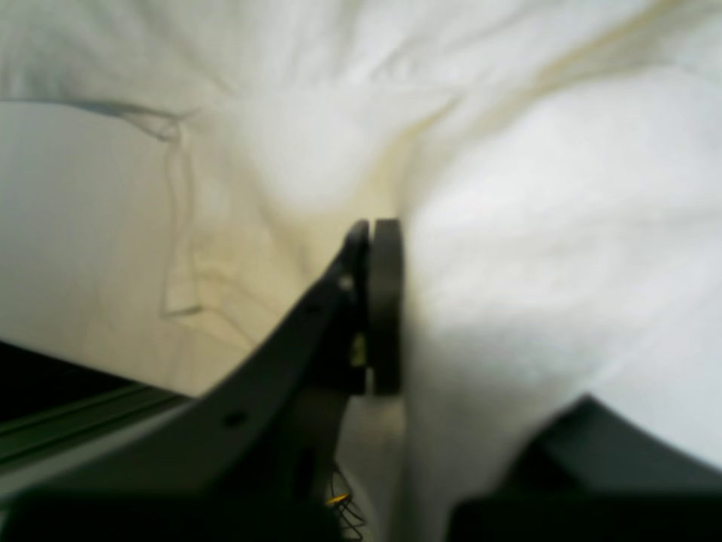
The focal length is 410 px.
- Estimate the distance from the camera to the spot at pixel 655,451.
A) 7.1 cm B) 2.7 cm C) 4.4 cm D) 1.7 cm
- A
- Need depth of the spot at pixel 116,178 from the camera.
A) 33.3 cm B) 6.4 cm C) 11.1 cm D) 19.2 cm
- D
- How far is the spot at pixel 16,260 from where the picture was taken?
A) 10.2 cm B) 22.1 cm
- B
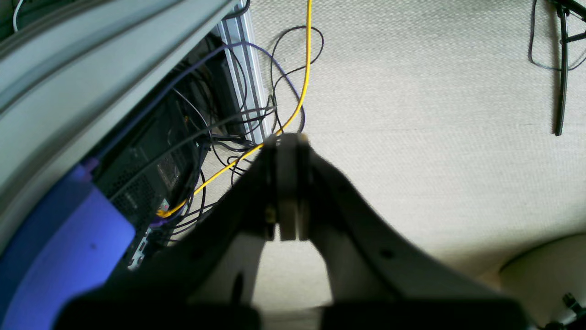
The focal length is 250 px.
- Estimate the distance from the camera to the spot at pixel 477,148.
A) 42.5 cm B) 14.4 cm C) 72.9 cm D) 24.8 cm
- C
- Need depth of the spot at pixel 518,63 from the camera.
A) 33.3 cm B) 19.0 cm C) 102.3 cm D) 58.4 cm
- D
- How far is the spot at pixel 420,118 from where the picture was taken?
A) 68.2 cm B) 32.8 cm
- A
